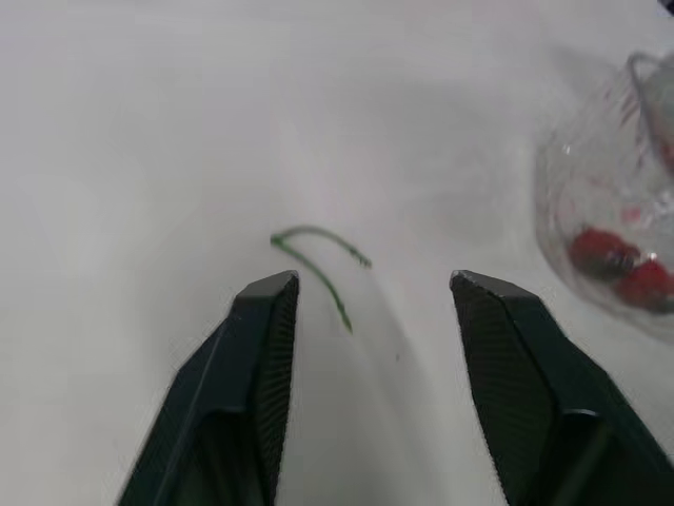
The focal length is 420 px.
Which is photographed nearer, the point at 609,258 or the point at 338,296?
the point at 338,296

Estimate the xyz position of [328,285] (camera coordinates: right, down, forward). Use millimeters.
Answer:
(-5, 13, 178)

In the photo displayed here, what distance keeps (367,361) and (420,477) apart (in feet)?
0.147

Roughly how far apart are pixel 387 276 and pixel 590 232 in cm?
16.1

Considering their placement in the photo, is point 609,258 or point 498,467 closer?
point 498,467

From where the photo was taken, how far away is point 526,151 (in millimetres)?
297

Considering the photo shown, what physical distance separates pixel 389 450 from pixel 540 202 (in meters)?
0.202

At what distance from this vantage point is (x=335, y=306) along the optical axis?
0.174m

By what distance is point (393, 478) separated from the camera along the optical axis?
14.1 centimetres

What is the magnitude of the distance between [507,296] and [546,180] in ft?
0.817

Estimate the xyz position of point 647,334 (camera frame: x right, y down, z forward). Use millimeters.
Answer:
(186, 49, 251)

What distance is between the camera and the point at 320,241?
0.188 meters

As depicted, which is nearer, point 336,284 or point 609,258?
point 336,284

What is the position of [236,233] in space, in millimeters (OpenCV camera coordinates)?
(-43, -8, 173)

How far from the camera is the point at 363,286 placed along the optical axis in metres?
0.185

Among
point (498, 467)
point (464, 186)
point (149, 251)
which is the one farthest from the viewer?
point (464, 186)

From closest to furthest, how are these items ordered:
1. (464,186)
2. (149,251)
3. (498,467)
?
(498,467)
(149,251)
(464,186)

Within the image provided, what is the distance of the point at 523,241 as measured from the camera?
25.0 centimetres

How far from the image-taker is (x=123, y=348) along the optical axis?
0.441 feet

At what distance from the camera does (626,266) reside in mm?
252

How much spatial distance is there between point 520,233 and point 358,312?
0.433 ft

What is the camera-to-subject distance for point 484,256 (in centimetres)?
22.9

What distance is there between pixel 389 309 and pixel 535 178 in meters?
0.170
